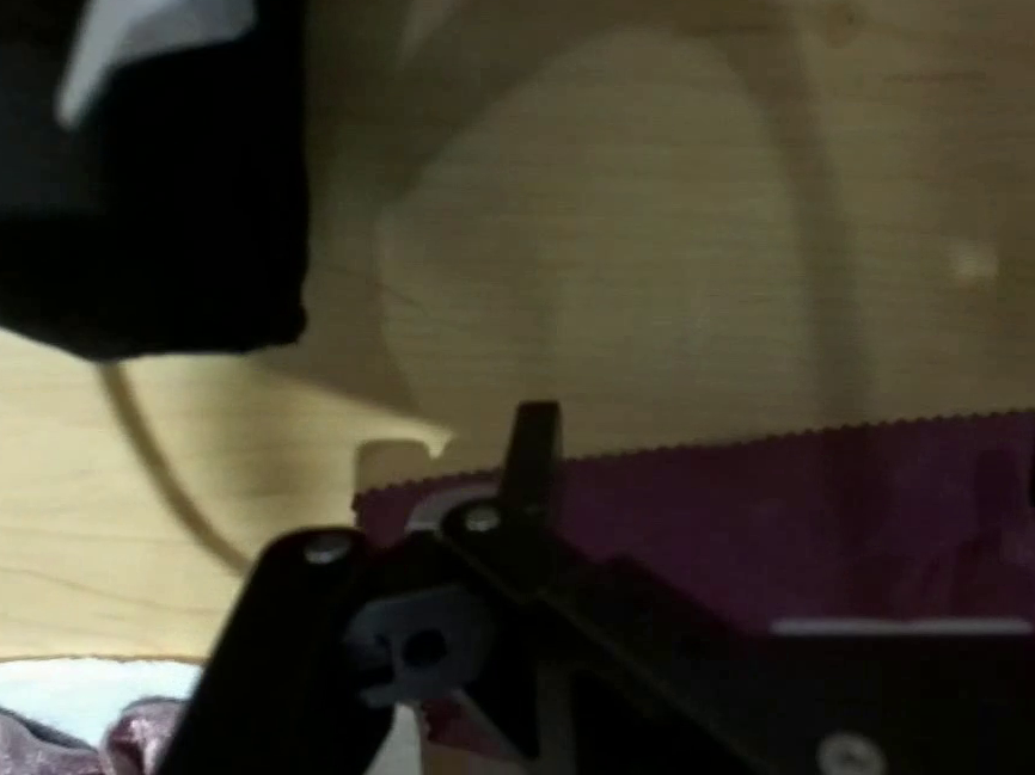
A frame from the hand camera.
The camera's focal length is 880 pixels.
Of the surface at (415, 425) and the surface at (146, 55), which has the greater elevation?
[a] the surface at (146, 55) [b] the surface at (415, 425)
a

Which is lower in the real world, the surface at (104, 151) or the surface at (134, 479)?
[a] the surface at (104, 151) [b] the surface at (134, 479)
b

